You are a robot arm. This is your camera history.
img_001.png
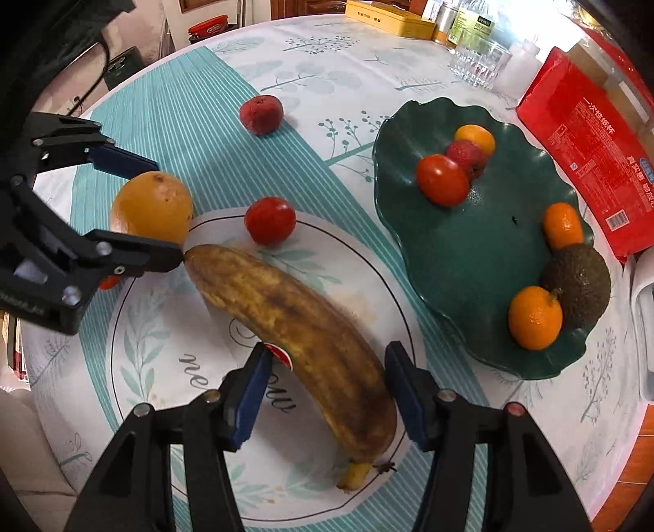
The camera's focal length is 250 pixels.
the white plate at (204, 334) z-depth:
12.5 centimetres
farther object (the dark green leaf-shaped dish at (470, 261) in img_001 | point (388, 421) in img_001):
The dark green leaf-shaped dish at (470, 261) in img_001
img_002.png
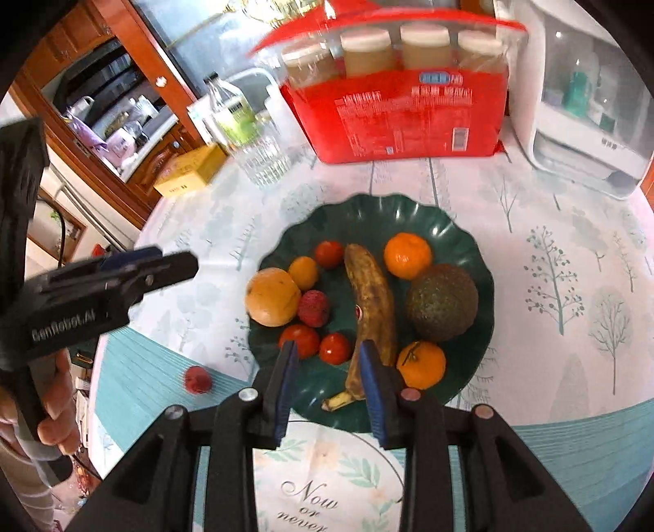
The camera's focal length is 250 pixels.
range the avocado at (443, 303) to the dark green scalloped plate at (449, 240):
9.1 centimetres
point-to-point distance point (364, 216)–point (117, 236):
157.4 centimetres
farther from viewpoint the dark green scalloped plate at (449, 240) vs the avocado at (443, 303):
The dark green scalloped plate
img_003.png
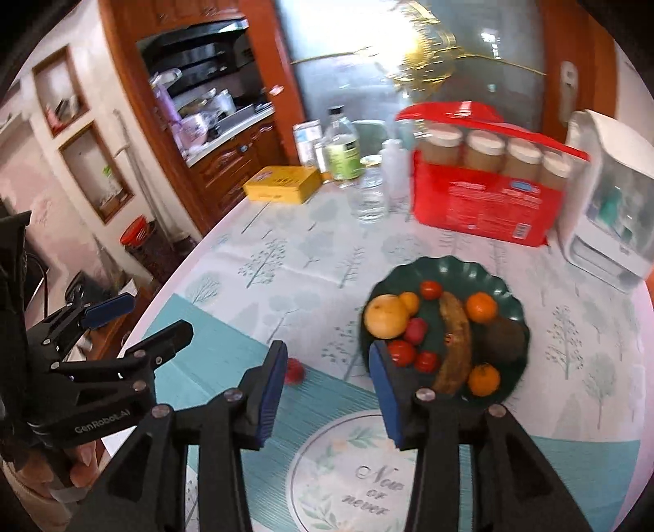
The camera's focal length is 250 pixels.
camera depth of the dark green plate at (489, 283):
31.8 centimetres
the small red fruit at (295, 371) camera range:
29.5 centimetres
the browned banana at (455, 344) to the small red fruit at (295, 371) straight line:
19.6 centimetres
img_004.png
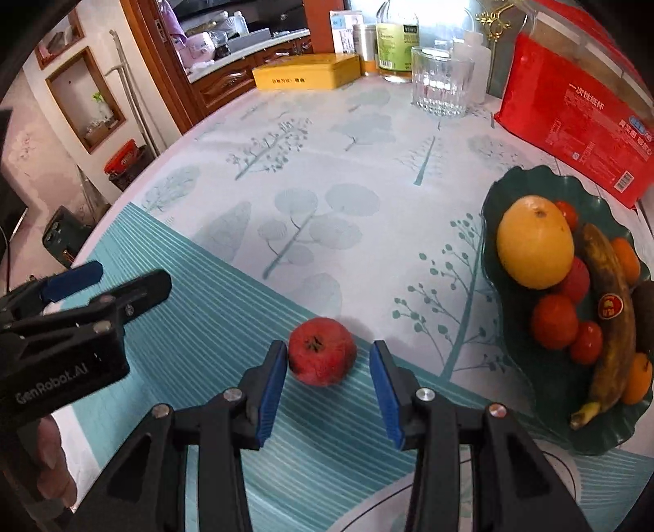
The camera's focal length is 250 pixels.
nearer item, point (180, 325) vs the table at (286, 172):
Point (180, 325)
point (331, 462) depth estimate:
10.6 centimetres
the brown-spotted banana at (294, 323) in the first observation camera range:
9.8 centimetres
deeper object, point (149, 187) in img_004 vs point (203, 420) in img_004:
Point (149, 187) in img_004
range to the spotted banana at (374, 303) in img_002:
20.0 centimetres
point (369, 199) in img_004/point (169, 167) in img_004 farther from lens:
Point (169, 167) in img_004
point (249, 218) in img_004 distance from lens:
19.1 centimetres
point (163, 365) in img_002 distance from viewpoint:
29.0 centimetres
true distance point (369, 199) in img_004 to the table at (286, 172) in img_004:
8.5 centimetres
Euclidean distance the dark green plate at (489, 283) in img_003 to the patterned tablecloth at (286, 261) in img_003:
34.7 centimetres
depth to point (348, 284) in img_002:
25.1 centimetres
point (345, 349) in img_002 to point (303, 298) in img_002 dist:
6.1 centimetres
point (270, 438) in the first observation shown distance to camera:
11.2 centimetres
